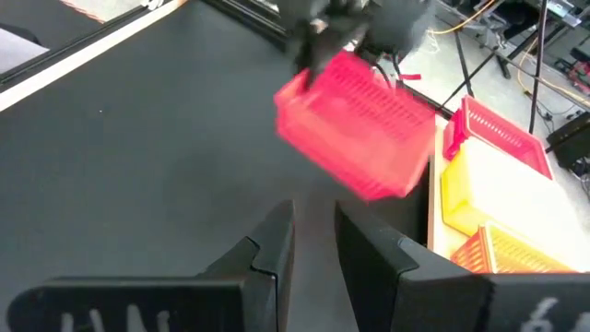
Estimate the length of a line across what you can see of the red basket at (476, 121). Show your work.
Actual span ~ 14.7 cm
Edge pixels: (447, 125), (541, 143)
Span in the image = sqrt((541 - 447)**2 + (143 - 125)**2) = 96 px
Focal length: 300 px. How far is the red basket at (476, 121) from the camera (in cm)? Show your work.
Distance from the camera = focal length * actual span / span in the image = 300 * 14.7 / 96 = 45.9 cm
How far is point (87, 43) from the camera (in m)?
0.393
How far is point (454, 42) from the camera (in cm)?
353.0
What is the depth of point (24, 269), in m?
0.233
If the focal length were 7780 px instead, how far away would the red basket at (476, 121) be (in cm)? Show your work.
Distance from the camera = focal length * actual span / span in the image = 7780 * 14.7 / 96 = 1191.3 cm
